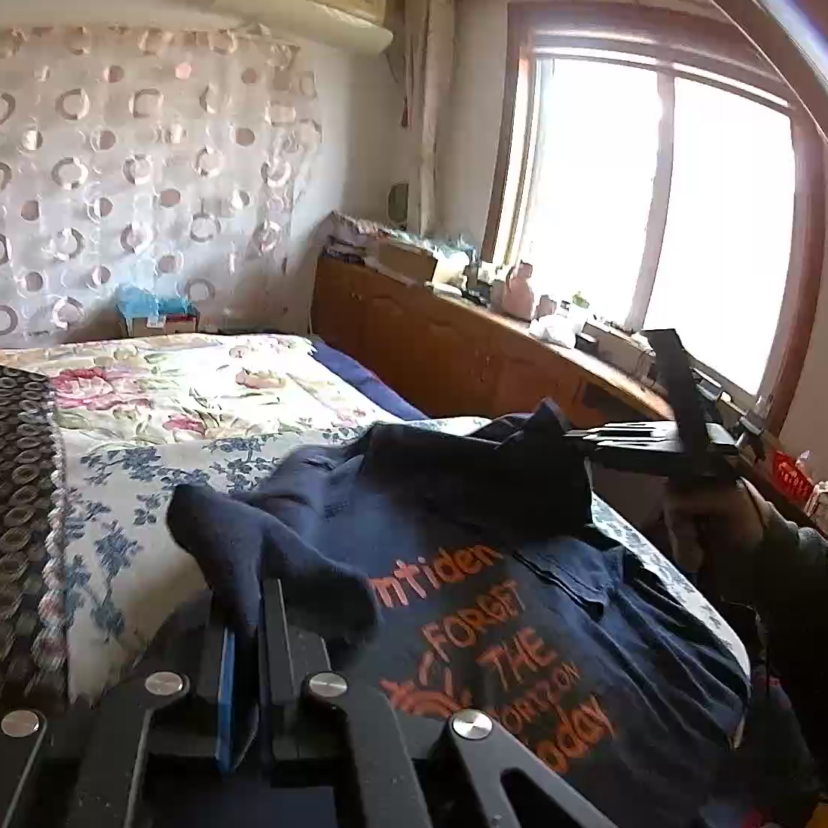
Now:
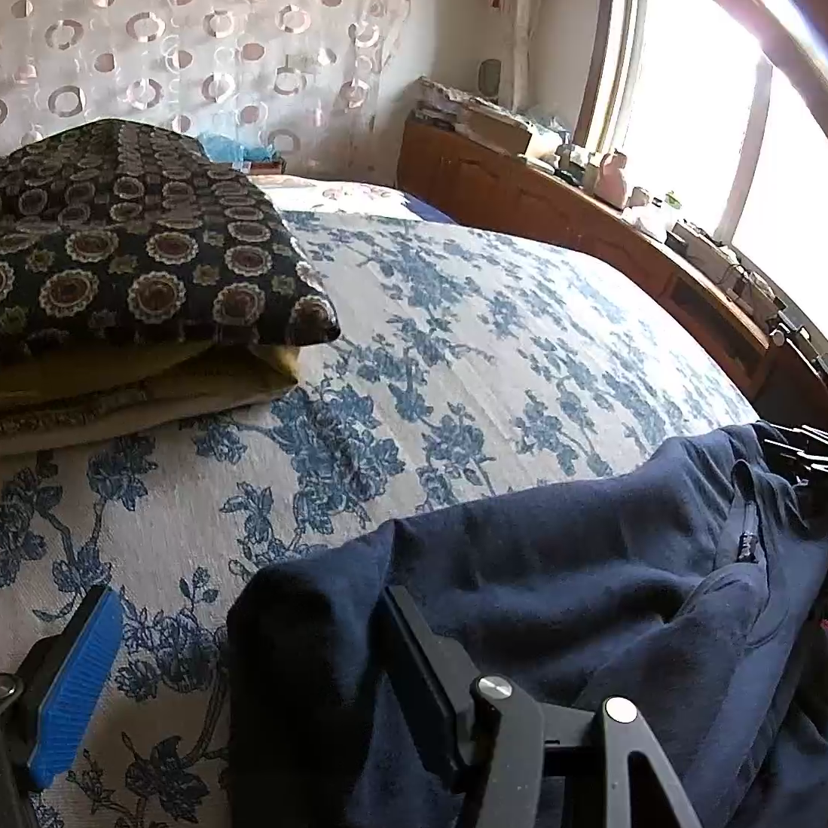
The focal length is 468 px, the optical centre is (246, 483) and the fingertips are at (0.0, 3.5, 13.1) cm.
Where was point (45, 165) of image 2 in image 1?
out of view
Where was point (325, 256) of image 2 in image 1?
[148, 516]
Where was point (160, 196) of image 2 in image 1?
out of view
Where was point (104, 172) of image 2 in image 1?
out of view
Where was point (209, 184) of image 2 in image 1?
[9, 493]
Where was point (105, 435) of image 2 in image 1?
out of view
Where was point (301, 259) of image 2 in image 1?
[43, 628]
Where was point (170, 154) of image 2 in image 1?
[0, 426]
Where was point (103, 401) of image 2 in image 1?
out of view
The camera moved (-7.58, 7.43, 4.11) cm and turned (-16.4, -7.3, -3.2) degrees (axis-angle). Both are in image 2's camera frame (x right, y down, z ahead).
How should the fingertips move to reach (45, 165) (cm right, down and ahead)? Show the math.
Same point in image 1: out of view, so can't triangulate
Depth by eye ≈ 20.2 cm
Right of the camera ≈ -11.4 cm
Down from the camera ≈ -18.1 cm
From the fingertips = (right, down, depth) − fingertips = (-11.4, -18.1, 20.2) − (0.0, 3.5, 13.1) = (-11.4, -21.6, 7.1) cm
Would closing now pinch that exact spot? no
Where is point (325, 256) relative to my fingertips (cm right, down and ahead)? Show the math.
Same point in image 1: (148, 516)
Lens distortion: too large to triangulate
Depth by eye ≈ 26.3 cm
Right of the camera ≈ 4.9 cm
Down from the camera ≈ -14.1 cm
From the fingertips = (right, down, depth) − fingertips = (4.9, -14.1, 26.3) − (0.0, 3.5, 13.1) = (4.9, -17.6, 13.2) cm
Would closing now pinch that exact spot? no
